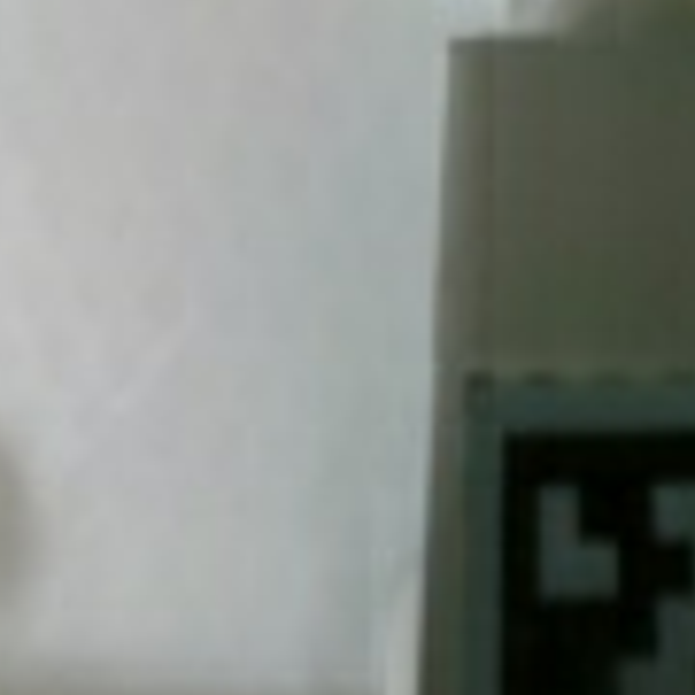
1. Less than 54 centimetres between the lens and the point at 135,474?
Yep
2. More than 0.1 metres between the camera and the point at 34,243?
Yep
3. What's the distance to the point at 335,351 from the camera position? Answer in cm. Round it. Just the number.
22
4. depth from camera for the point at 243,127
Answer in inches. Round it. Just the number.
8
